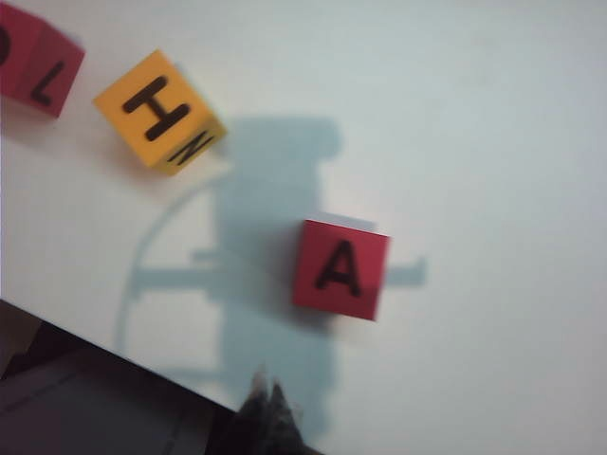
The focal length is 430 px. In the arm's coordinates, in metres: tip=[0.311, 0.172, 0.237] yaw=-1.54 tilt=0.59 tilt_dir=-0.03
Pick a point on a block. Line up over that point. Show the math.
Block: at (340, 270)
Where the gripper would land: (287, 289)
Offset right in the picture ≈ 0.032 m
Offset up in the picture ≈ 0.017 m
Picture right, in the arm's axes = (cos(yaw), sin(yaw)) = (cos(-1.54), sin(-1.54)) = (0.031, -1.000)
Picture up, in the arm's axes = (-sin(yaw), cos(yaw)) = (1.000, 0.031)
Move = offset right × picture right + offset up × picture up = 0.032 × (0.031, -1.000) + 0.017 × (1.000, 0.031) = (0.018, -0.031) m
Goal = tip + move = (0.311, 0.172) + (0.018, -0.031) = (0.329, 0.141) m
Length of the move = √(0.018² + (-0.031)²) = 0.036 m
Lined up before moving (within 0.02 m)? 0.036 ≥ 0.02, so no
